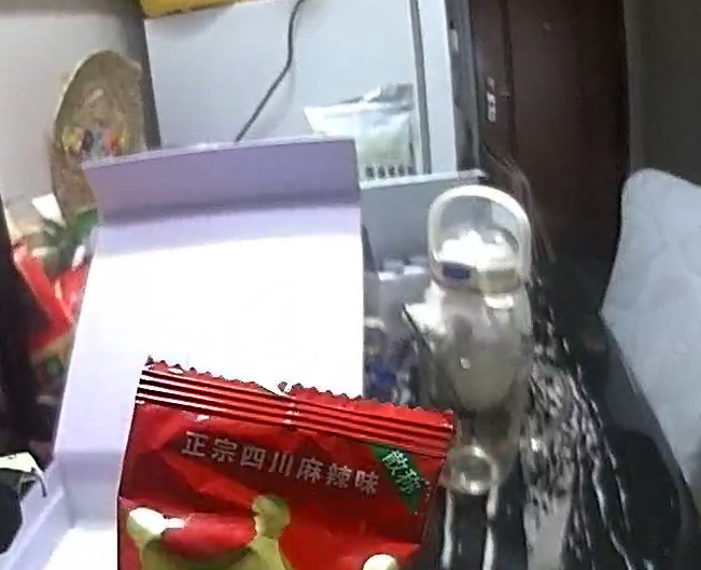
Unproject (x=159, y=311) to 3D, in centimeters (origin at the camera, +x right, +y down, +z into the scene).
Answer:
(-14.4, 1.8, 49.2)

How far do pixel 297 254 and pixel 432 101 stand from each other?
2.108 ft

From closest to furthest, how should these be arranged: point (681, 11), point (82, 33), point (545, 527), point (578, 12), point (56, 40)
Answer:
point (545, 527)
point (56, 40)
point (82, 33)
point (681, 11)
point (578, 12)

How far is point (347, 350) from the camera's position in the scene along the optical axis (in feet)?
1.517

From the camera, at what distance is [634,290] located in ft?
2.689

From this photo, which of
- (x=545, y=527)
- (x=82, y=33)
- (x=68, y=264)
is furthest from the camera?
(x=82, y=33)

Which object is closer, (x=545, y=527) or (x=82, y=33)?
(x=545, y=527)

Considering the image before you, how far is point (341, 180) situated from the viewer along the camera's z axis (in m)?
0.531

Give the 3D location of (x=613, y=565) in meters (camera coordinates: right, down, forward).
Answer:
(0.183, 0.175, 0.394)

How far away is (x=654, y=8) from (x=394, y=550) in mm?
3804

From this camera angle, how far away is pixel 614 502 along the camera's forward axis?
0.461 m

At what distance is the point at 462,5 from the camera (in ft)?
11.862

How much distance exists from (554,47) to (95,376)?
3720 mm

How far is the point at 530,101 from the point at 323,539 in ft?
12.907

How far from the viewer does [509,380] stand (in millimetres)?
450

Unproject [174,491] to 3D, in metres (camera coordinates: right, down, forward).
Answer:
(-0.031, 0.037, 0.111)

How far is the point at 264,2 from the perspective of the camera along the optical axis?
1.038 m

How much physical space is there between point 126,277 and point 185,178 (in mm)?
95

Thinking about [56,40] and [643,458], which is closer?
[643,458]

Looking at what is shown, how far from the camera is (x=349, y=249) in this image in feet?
1.676

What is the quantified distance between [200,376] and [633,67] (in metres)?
3.925

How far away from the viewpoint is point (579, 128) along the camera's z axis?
3680 mm

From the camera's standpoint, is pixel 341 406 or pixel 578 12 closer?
pixel 341 406
